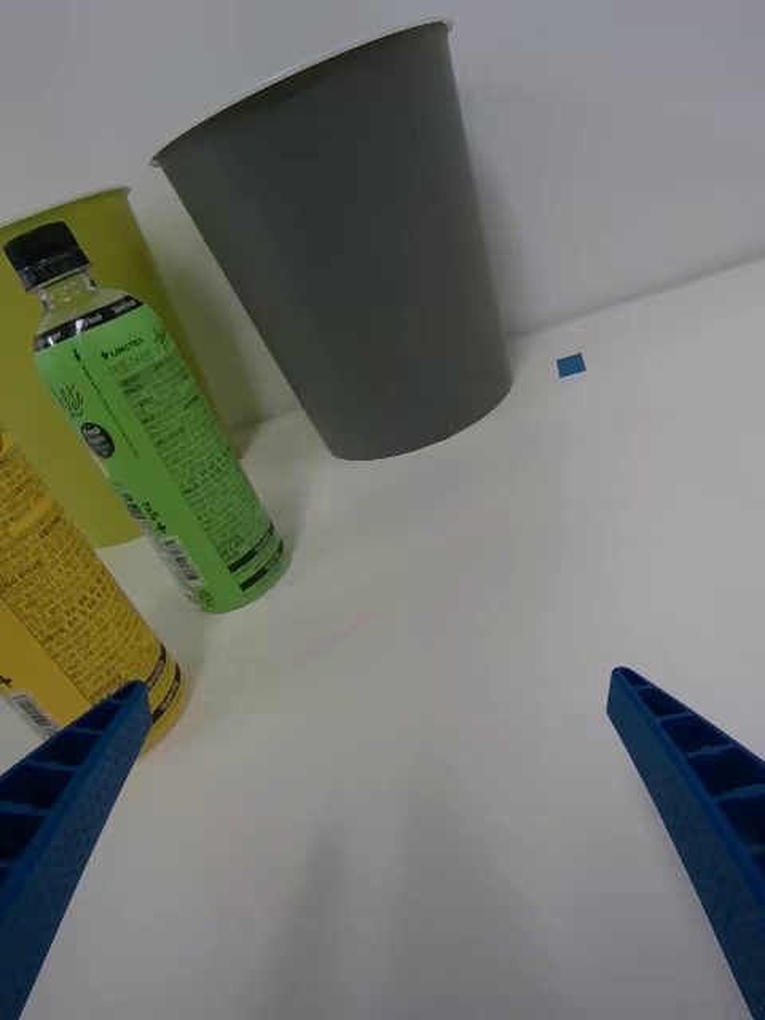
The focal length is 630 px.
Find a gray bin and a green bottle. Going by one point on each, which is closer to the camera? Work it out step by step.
Gray bin: pixel (351, 217), depth ≈ 35.7 cm
Green bottle: pixel (115, 373), depth ≈ 28.3 cm
Comparison: 28.3 < 35.7
Closer to the camera: green bottle
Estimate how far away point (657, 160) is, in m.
0.470
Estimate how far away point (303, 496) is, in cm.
44.7
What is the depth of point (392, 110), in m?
0.337
